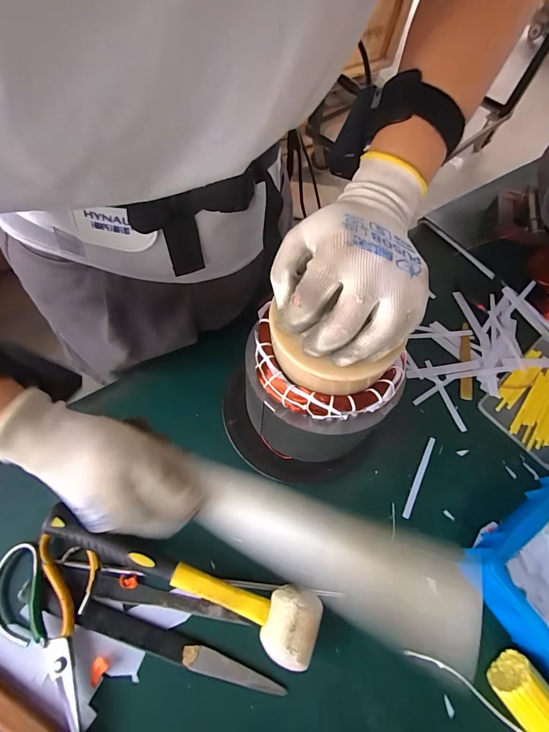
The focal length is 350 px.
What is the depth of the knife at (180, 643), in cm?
33.5
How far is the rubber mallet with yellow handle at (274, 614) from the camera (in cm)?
35.3
